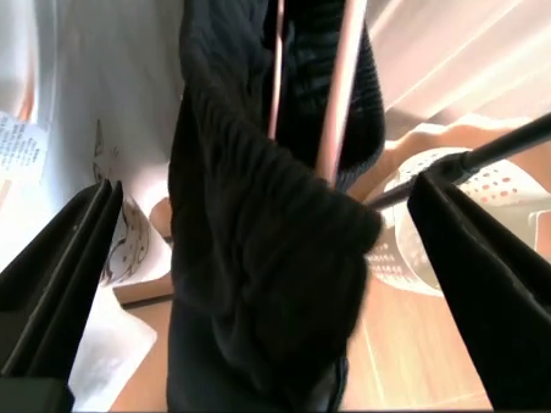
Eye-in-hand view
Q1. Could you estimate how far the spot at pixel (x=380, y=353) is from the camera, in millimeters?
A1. 1207 mm

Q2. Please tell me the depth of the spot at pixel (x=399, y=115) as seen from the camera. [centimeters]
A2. 116.0 cm

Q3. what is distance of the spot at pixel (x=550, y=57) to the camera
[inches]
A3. 37.5 in

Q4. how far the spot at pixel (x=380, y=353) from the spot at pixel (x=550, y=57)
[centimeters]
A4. 87.1 cm

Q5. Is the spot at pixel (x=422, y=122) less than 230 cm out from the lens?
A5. yep

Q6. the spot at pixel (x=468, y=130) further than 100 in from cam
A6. nope

